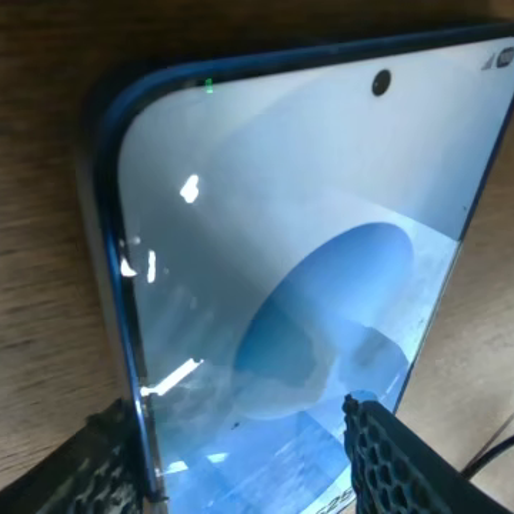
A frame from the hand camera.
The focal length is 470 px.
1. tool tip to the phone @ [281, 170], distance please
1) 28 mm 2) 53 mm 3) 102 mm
2
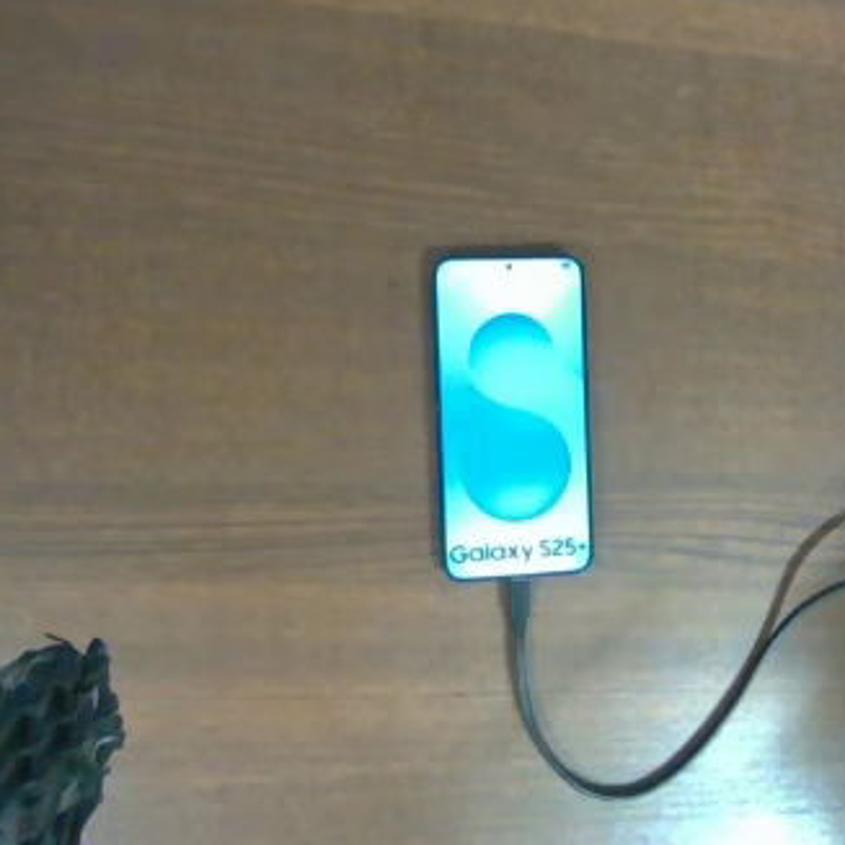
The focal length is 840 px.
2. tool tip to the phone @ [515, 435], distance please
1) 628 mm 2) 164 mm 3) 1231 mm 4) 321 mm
4
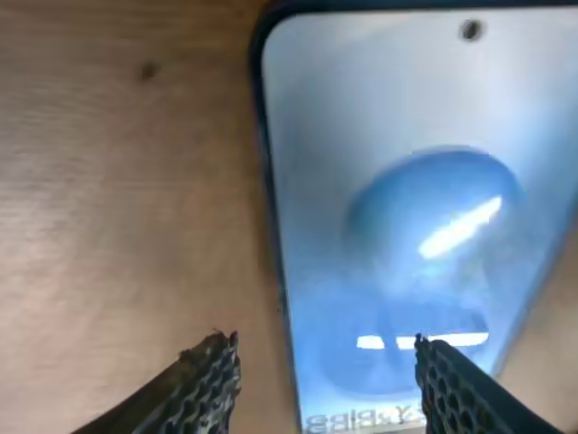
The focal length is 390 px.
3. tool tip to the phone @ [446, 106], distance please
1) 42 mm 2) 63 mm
2
